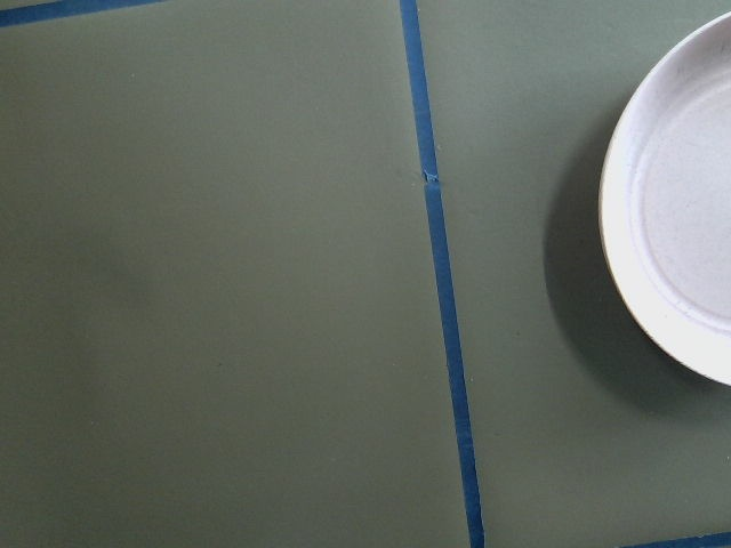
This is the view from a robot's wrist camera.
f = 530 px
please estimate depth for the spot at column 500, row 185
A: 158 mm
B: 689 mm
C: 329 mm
C

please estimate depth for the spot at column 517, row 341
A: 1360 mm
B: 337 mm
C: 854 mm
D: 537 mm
B

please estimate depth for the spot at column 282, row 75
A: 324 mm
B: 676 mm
A

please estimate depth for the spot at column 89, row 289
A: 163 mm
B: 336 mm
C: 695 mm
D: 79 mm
B

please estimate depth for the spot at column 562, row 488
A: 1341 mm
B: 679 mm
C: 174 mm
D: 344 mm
D

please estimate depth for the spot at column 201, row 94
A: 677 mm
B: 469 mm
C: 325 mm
C

